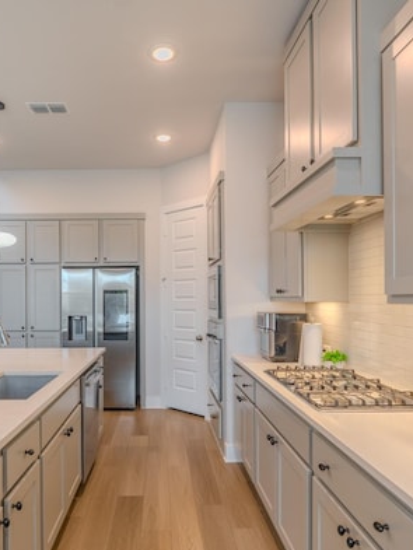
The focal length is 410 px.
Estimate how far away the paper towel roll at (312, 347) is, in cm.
279.5
